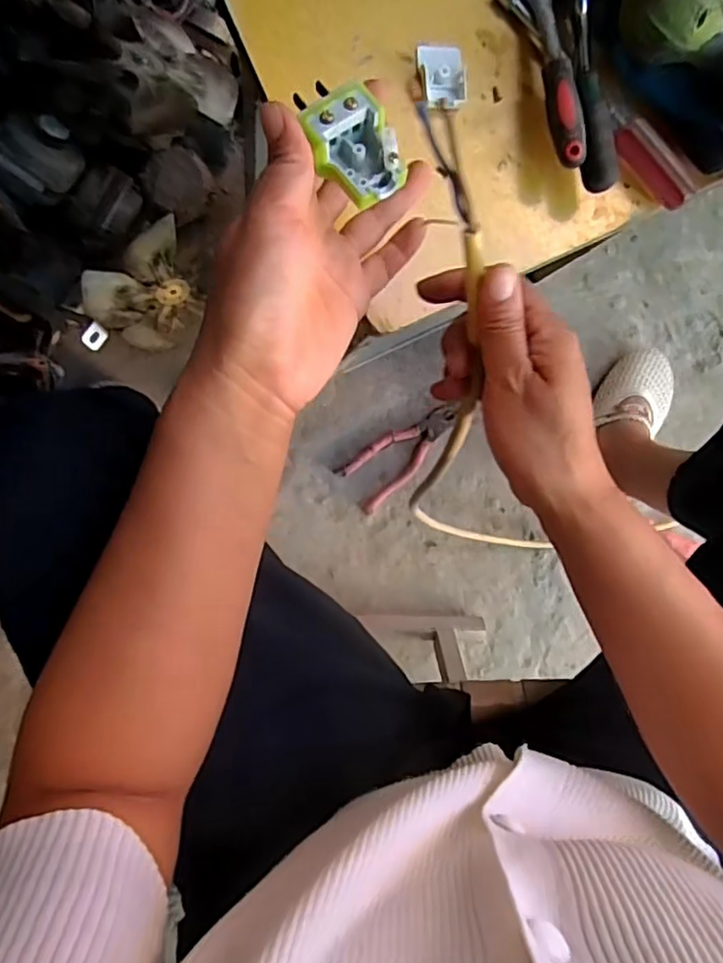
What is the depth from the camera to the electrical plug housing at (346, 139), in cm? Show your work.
Edge pixels: (328, 94), (382, 201)
Actual span across the view ≈ 5.2 cm
Span in pixels = √((382 - 328)² + (201 - 94)²) = 120 px
Focal length ≈ 620 px
Distance = focal length × actual span / span in pixels = 620 × 5.2 / 120 = 26.9 cm
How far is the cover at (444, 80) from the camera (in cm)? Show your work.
Edge pixels: (441, 45), (441, 109)
Actual span across the view ≈ 4.0 cm
Span in pixels = 109 - 45 = 64 px
Distance = focal length × actual span / span in pixels = 620 × 4.0 / 64 = 38.8 cm
